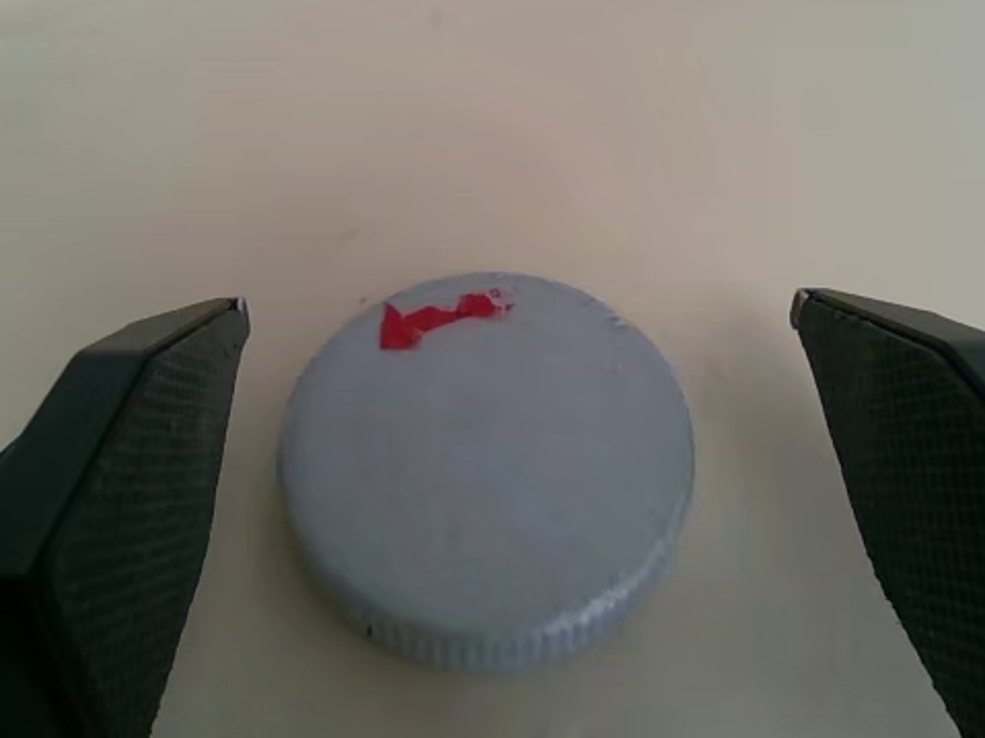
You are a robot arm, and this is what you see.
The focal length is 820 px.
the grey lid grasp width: 5 cm
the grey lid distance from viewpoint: 9 cm
